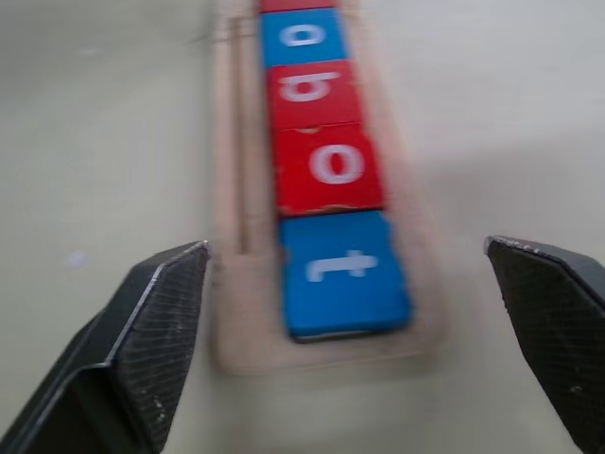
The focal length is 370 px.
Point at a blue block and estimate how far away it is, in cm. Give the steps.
Position in the image: (343, 274)
Edges: (340, 213), (349, 330)
Span in the image = √((349 − 340)² + (330 − 213)²) = 117 px
True span ≈ 3.2 cm
Depth = focal length × true span / span in the image = 370 × 3.2 / 117 = 10.1 cm
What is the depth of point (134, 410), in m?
0.059
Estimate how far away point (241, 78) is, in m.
0.139
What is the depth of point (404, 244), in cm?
10.8
